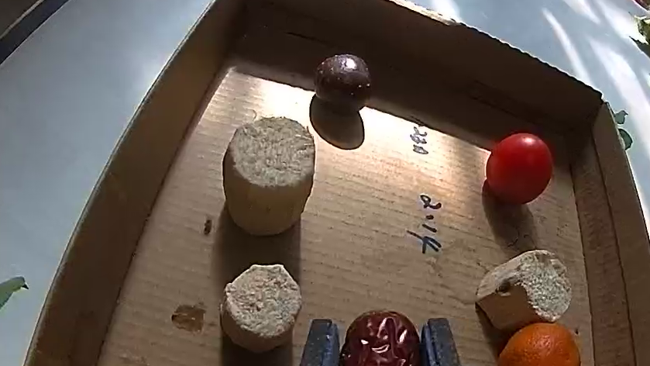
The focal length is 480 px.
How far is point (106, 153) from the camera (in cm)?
15.7
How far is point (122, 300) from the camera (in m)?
0.135
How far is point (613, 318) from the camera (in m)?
0.190
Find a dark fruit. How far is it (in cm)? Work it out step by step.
Position in the image: (341, 82)
Endpoints: (314, 79), (370, 83)
Size in the image = sqrt((370 - 314)^2 + (83 - 79)^2) = 56 px
Real size: about 2.4 cm
Distance from the camera = focal length * real size / size in the image = 480 * 2.4 / 56 = 20.6 cm
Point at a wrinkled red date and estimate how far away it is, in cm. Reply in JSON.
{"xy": [380, 358], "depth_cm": 10.7}
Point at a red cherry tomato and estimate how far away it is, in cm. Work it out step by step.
Position in the image: (521, 163)
Endpoints: (519, 133), (519, 203)
Size in the image = 203 - 133 = 70 px
Real size: about 3.0 cm
Distance from the camera = focal length * real size / size in the image = 480 * 3.0 / 70 = 20.6 cm
